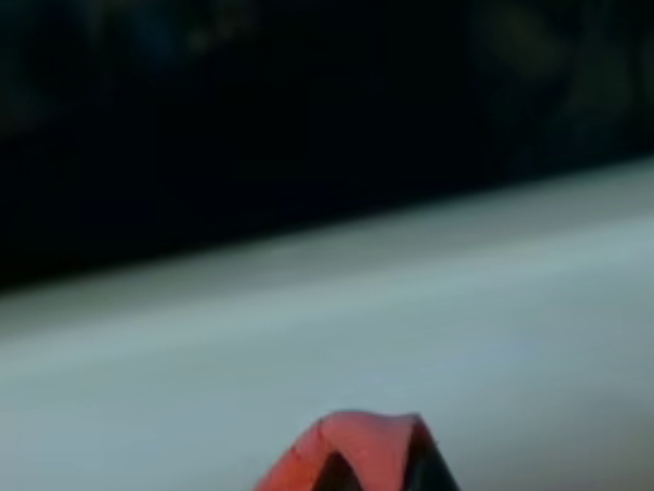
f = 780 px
Q: distance pixel (301, 318) and pixel (256, 314)
I need it in millimeters.
A: 28 mm
Q: distance pixel (207, 71) and pixel (503, 56)
I need it in millimeters.
A: 184 mm
Q: distance pixel (628, 63) and pixel (496, 13)
I need it in millimeters.
A: 95 mm
Q: Depth estimate for pixel (628, 63), please. I need it in millimeters.
A: 490 mm
Q: From where this photo was taken, how far away is pixel (75, 90) (millimeters)?
A: 479 mm
Q: How far from the camera would you say pixel (256, 314) is (millimeters)?
A: 435 mm
